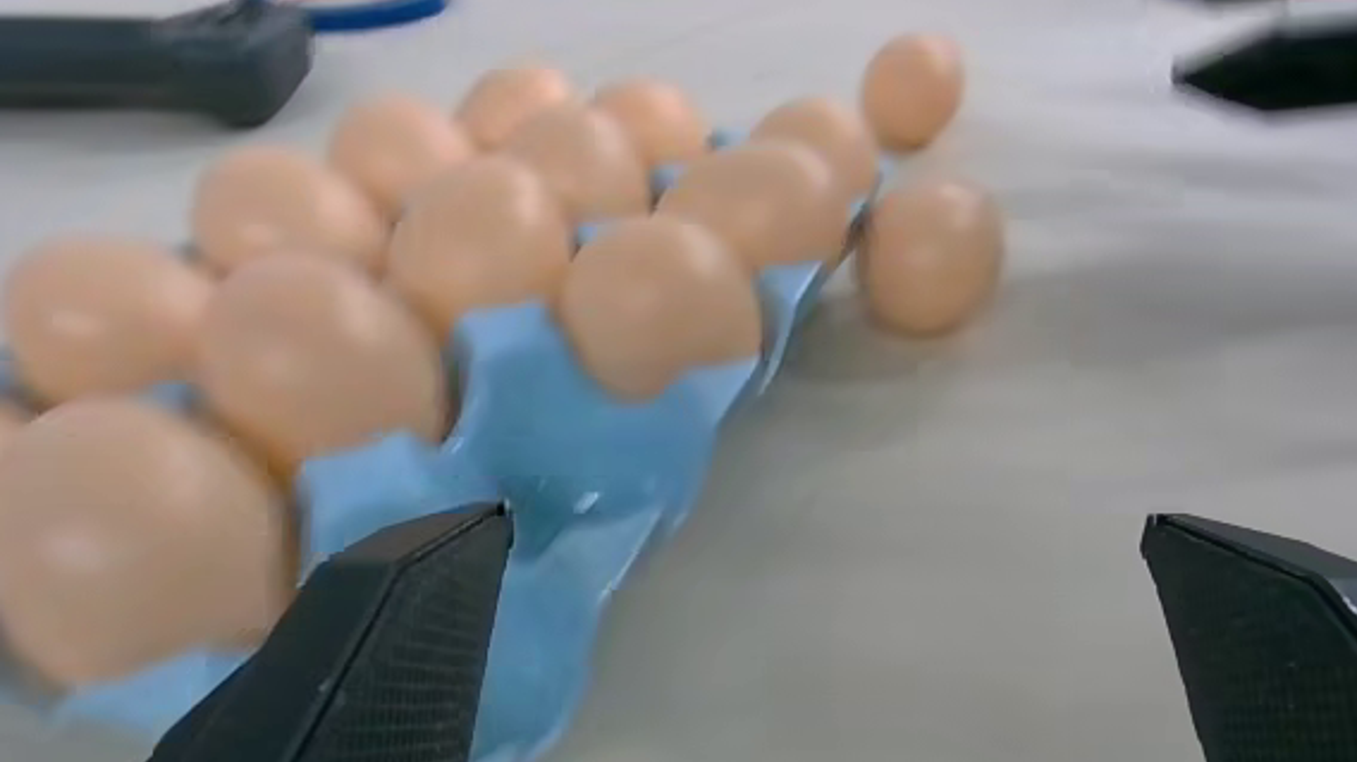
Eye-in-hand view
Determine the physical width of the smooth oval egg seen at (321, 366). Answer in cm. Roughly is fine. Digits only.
4
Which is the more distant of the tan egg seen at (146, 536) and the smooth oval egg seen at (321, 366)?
smooth oval egg
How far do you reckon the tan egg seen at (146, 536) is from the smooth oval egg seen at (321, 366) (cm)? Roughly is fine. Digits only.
4
